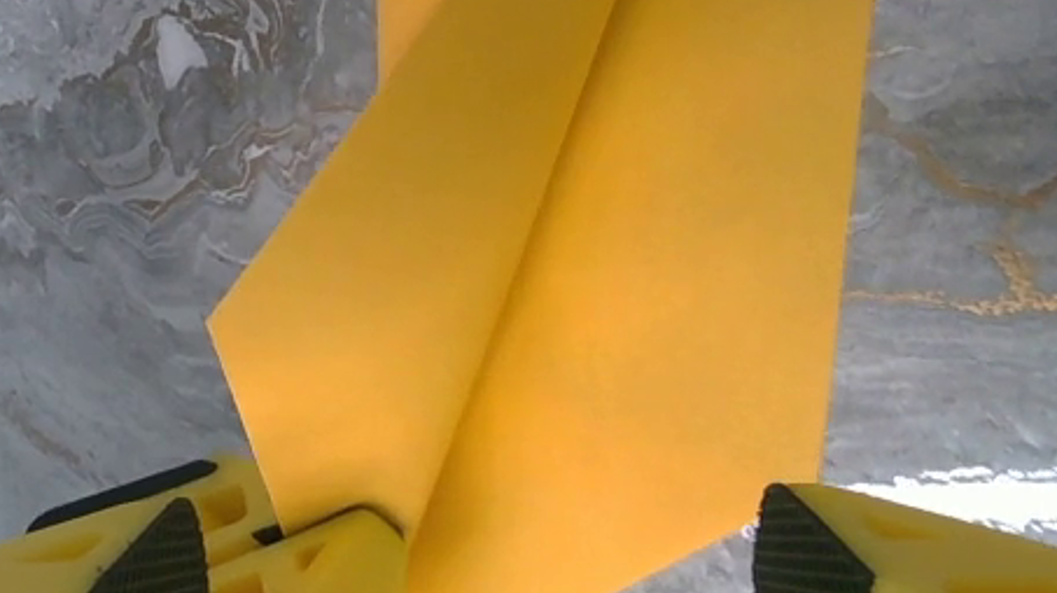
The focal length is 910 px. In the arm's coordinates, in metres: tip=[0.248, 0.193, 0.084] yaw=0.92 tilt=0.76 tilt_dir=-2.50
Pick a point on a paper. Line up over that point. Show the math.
Paper: pixel (631, 285)
Where the gripper would land: (775, 327)
Error right in the image ≈ -0.024 m
Error up in the image ≈ 0.002 m
Image right, in the arm's axes = (cos(yaw), sin(yaw)) = (cos(0.92), sin(0.92)) = (0.606, 0.796)
Image up, in the arm's axes = (-sin(yaw), cos(yaw)) = (-0.796, 0.606)
Move = error right × image right + error up × image up = -0.024 × (0.606, 0.796) + 0.002 × (-0.796, 0.606) = (-0.016, -0.018) m
Goal = tip + move = (0.248, 0.193) + (-0.016, -0.018) = (0.232, 0.175) m
Distance to move = √((-0.016)² + (-0.018)²) = 0.024 m
Lined up to begin with (within 0.02 m)? 0.024 ≥ 0.02, so no
